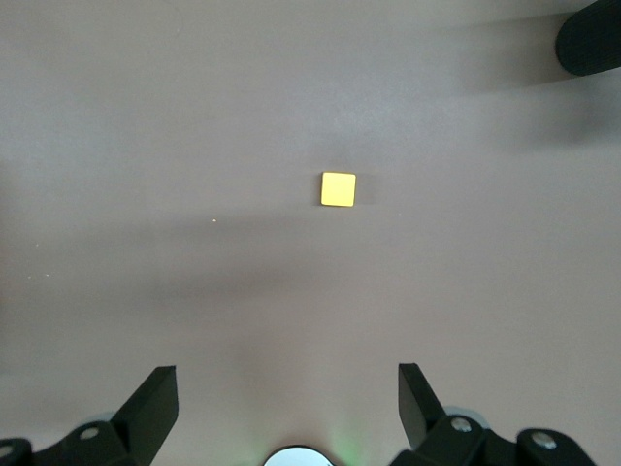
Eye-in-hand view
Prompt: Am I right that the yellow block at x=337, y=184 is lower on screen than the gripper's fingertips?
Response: no

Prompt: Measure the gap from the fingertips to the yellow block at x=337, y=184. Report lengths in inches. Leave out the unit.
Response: 17.1

